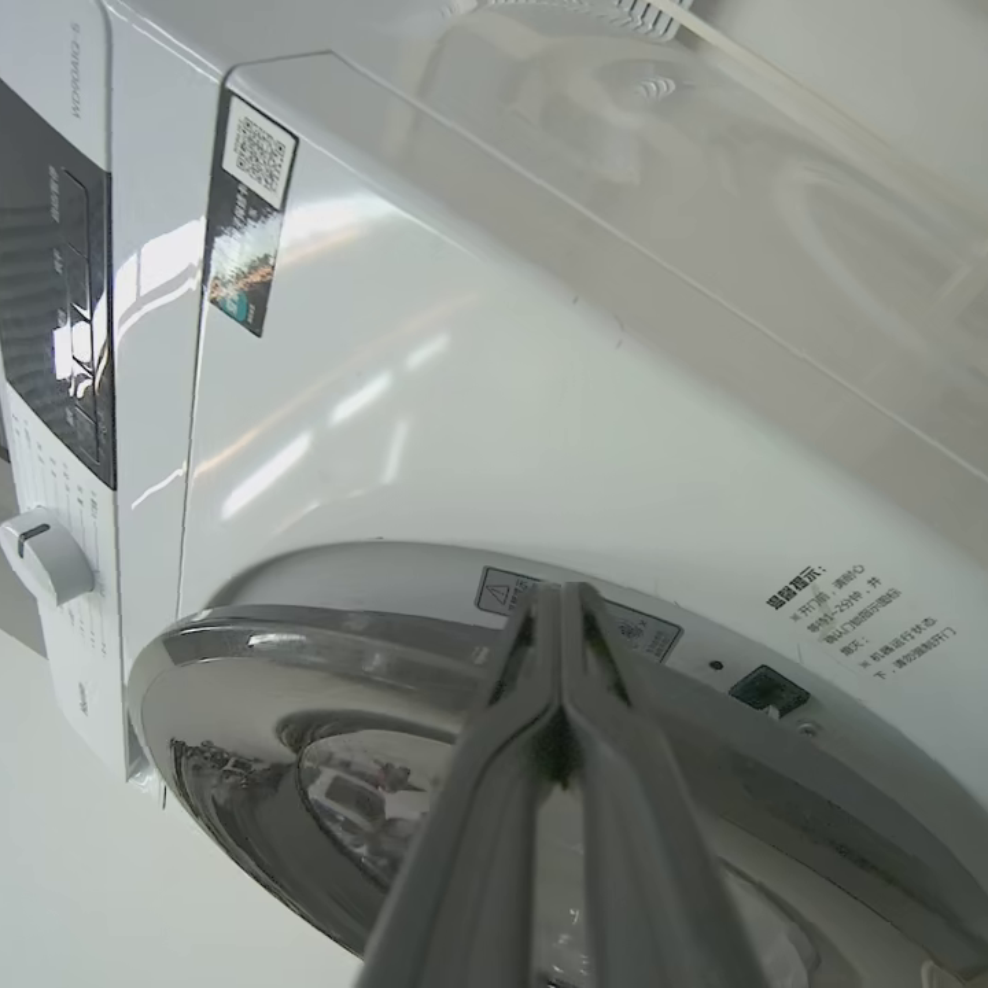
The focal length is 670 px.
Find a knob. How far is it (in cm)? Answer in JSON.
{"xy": [44, 557], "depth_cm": 32.7}
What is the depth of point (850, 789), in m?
0.17
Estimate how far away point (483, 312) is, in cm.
17.8
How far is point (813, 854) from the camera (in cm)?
17.4
